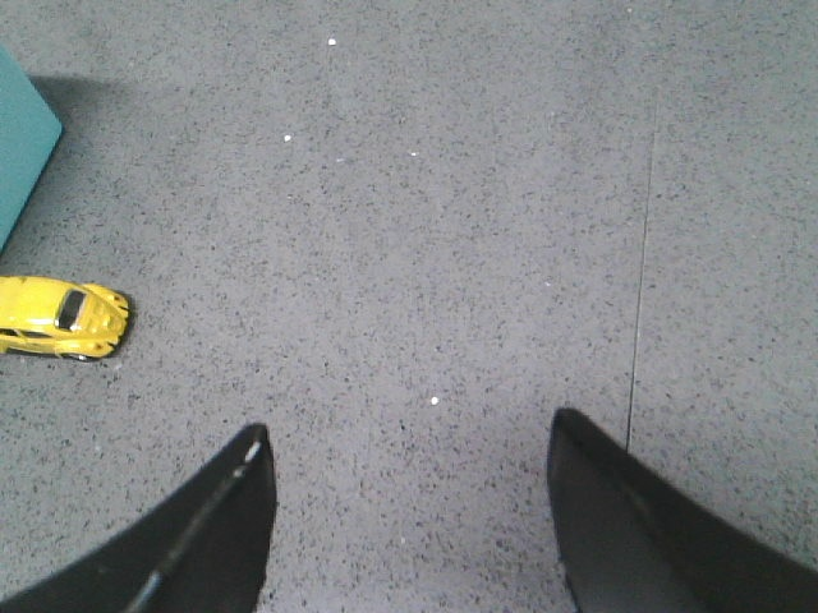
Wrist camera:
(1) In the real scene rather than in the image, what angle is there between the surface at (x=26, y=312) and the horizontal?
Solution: 8 deg
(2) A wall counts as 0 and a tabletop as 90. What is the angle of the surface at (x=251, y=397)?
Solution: 90 deg
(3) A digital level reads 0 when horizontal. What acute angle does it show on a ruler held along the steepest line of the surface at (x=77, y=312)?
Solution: 28 deg
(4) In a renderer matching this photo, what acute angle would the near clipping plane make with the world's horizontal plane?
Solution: 26 deg
